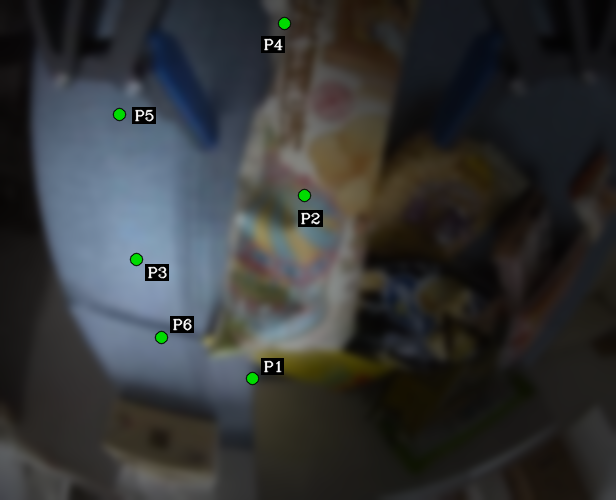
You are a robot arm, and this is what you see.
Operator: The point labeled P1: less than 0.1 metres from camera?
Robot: no
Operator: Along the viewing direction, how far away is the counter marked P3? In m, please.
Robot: 0.157 metres
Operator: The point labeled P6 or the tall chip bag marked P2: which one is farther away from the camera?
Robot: the point labeled P6
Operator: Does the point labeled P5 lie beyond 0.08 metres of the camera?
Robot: yes
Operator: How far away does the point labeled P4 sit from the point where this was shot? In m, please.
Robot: 0.068 metres
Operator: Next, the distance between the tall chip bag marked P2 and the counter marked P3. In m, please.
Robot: 0.133 metres
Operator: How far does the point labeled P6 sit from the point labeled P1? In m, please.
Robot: 0.087 metres
